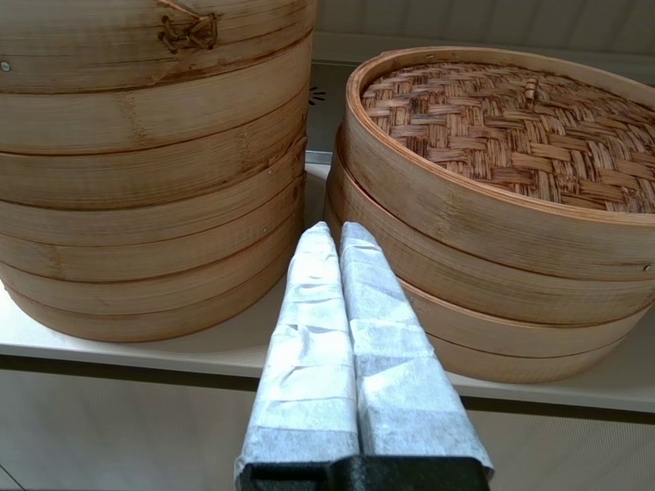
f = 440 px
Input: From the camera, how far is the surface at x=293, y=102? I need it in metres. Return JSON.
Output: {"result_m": 0.254}
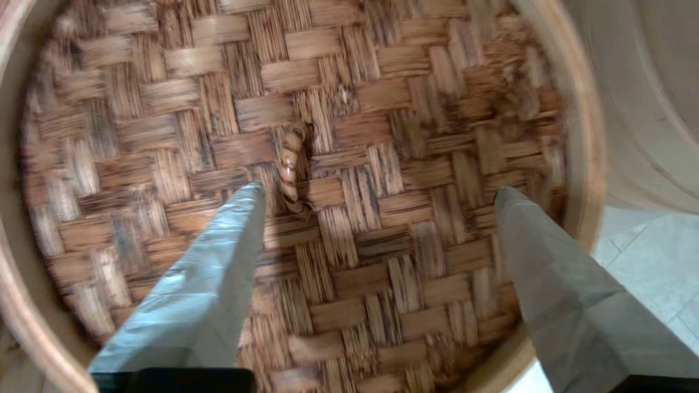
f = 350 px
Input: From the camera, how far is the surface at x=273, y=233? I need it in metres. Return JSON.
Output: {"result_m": 0.157}
